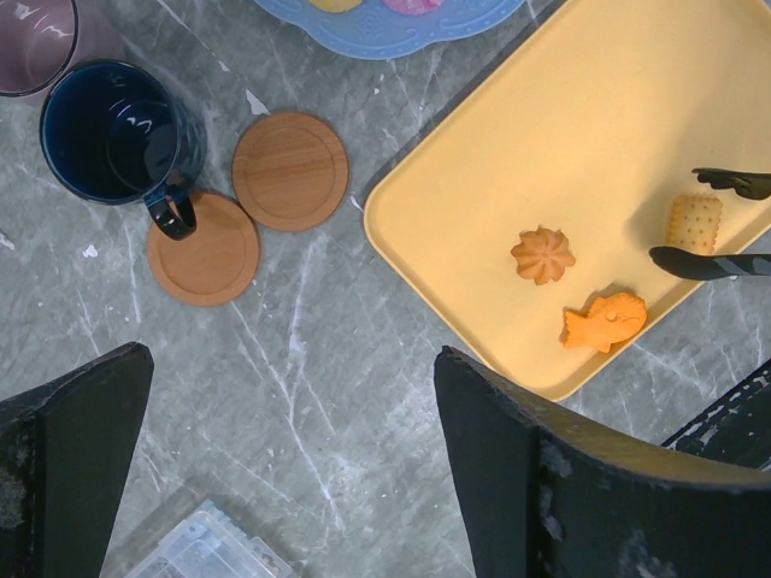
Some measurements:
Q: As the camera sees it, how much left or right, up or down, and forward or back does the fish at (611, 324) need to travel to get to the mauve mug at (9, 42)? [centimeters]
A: Left: 44.1 centimeters, up: 20.2 centimeters and back: 2.0 centimeters
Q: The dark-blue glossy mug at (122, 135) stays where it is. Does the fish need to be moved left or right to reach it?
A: Left
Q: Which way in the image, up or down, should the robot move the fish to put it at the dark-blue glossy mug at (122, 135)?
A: Up
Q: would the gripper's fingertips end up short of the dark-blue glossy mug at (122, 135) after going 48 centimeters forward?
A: No
